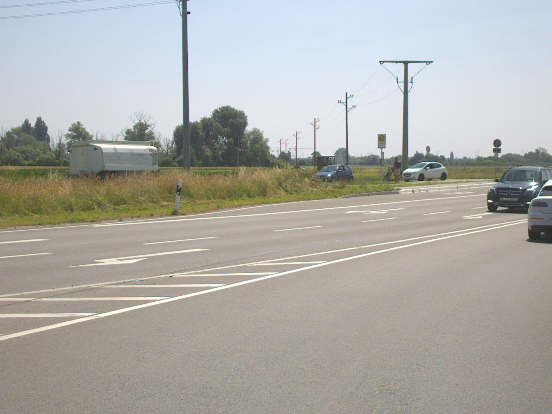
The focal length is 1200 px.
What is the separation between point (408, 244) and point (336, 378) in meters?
16.1

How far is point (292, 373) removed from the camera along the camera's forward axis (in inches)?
366

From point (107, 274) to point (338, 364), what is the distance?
7.32 metres

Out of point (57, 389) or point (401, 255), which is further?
point (401, 255)

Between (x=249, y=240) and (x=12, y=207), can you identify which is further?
(x=12, y=207)

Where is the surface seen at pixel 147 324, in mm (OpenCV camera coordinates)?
(-1273, 1153, 11890)

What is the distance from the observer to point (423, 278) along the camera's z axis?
17.5m

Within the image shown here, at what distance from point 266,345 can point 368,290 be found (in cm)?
513

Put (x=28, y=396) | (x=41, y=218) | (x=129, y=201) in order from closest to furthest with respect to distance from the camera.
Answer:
(x=28, y=396), (x=41, y=218), (x=129, y=201)

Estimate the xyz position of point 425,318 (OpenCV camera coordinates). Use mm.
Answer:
(1610, 1198, 12972)

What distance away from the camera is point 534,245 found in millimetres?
25743

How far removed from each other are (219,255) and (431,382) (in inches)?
461

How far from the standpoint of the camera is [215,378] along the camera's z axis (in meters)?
8.91

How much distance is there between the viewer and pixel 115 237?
24.2 metres

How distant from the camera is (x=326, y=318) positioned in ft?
41.5

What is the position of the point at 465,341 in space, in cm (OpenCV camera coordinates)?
(178, 125, 1129)

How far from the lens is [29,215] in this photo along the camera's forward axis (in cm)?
3180

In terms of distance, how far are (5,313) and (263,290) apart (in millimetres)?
4110

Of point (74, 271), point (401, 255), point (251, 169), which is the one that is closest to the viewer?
point (74, 271)

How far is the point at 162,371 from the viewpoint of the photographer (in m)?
9.12

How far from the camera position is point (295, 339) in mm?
11113

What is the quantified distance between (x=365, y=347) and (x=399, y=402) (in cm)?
253
